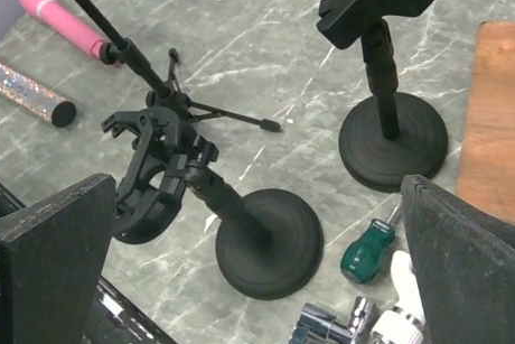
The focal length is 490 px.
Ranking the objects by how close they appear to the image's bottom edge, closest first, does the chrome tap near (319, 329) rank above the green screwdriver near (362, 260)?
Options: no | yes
yes

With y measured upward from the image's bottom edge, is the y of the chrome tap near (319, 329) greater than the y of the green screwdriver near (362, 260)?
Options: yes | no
no

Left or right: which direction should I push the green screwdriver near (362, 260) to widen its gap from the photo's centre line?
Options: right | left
right

